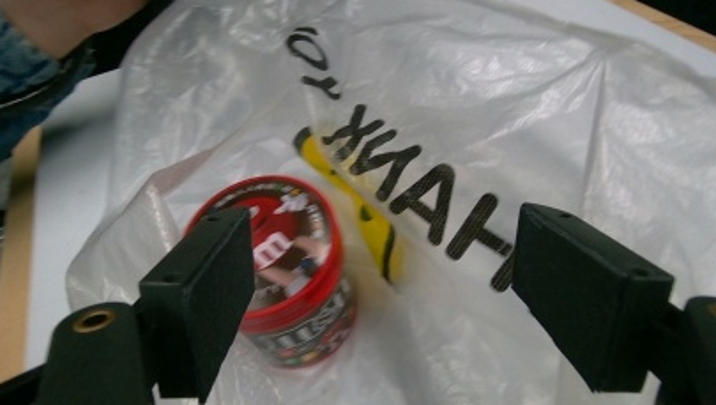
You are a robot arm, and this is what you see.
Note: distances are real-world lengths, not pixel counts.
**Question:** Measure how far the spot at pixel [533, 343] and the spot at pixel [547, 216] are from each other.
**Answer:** 121 mm.

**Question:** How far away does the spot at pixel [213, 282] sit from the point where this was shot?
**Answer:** 75 mm.

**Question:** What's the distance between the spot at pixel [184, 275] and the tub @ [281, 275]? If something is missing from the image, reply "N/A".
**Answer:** 74 mm.

